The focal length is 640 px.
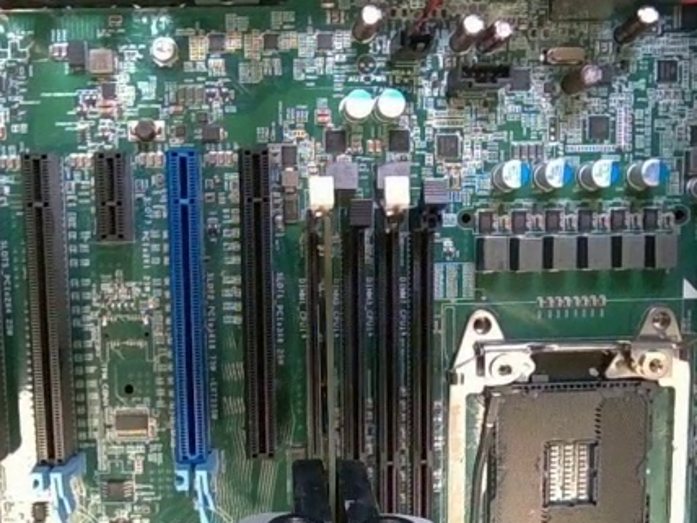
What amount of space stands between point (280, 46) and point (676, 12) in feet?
0.392

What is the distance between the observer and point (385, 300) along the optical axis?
19.3 centimetres

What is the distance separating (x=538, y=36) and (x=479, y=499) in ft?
0.465

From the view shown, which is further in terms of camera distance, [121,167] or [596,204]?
[596,204]

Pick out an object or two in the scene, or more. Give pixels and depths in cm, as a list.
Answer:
- CPU socket (569, 452): 20.4 cm

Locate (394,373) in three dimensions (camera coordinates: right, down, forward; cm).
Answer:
(1.4, 3.4, 19.3)

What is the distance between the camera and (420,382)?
0.196 metres

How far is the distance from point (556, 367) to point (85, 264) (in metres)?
0.147

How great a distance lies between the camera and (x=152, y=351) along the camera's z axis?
0.616 feet

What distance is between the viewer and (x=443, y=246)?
7.83 inches

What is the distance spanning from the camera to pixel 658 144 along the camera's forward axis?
20.8 cm

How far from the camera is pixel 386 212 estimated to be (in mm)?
183

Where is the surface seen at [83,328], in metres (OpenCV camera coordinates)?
(-0.080, 0.020, 0.185)

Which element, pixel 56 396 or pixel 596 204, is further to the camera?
pixel 596 204

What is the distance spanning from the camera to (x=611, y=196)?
0.674 ft

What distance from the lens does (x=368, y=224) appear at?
0.185 metres

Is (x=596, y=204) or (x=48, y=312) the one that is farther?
(x=596, y=204)

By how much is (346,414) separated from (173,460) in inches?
2.13
